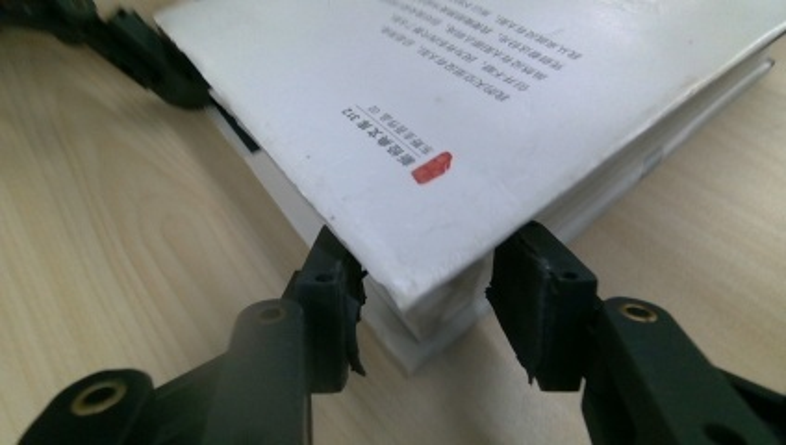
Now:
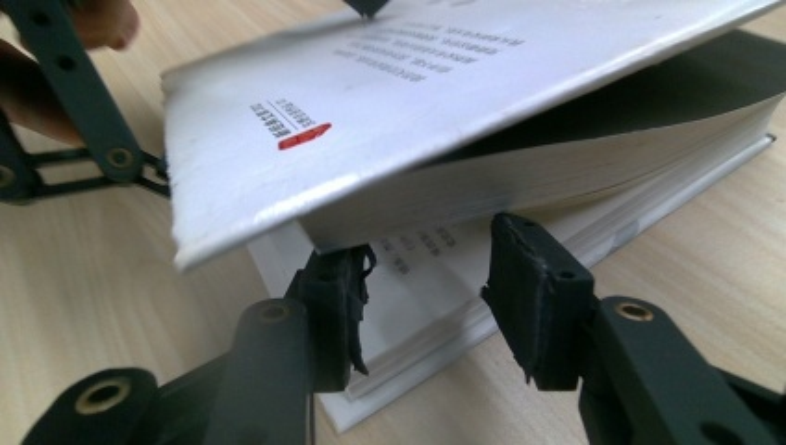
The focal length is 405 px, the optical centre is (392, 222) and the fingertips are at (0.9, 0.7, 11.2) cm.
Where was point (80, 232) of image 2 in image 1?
[75, 171]
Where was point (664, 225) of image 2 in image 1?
[678, 154]
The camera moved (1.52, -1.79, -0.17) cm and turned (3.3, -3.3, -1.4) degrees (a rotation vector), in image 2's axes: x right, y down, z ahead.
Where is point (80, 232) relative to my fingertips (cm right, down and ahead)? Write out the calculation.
Same point in image 1: (75, 171)
Lens distortion: small
With the camera's turn undone = (75, 171) rotated by (-3.3, 3.3, 1.4) degrees = (114, 189)
Shift in y = 189 - 232 = -43 px
Pixels from centre = 189 - 222 = -33 px
Depth = (focal length * move down - pixels from centre * move ahead) / shift = (405 * (-1.79) - (-33) * (-0.17)) / (-43) = (-724.95 - 5.61) / (-43) = -730.56 / (-43) = 17.0 cm
Right of the camera ~ -13.3 cm
Down from the camera ~ 0.5 cm
Offset = (right, down, depth) - fingertips = (-13.3, 0.5, 17.0) - (0.9, 0.7, 11.2) = (-14.2, -0.2, 5.8) cm
If I closed now, would that point be between the fingertips? no
